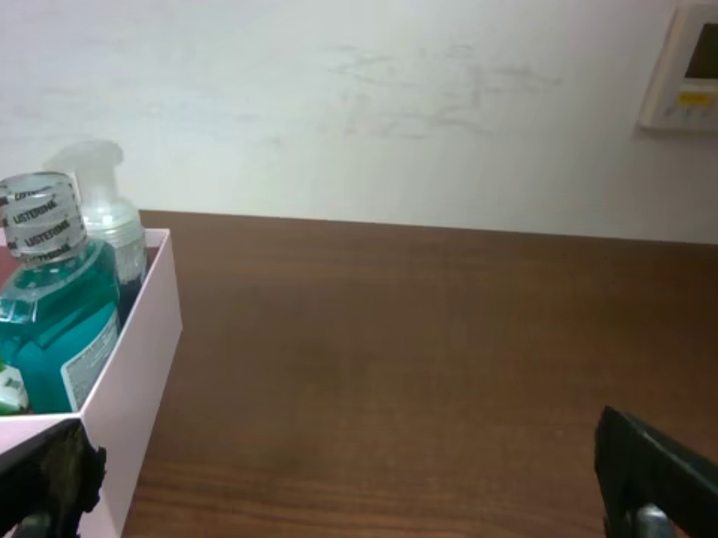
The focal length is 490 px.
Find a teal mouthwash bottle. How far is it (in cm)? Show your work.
Position in the image: (53, 320)
Endpoints: (0, 292), (118, 292)
Apparent span = 118 - 0 = 118 px
Real span ~ 5.6 cm
Depth = focal length * real span / apparent span = 490 * 5.6 / 118 = 23.3 cm
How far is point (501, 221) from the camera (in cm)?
62.3
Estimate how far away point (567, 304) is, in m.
0.473
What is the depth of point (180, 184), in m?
0.624
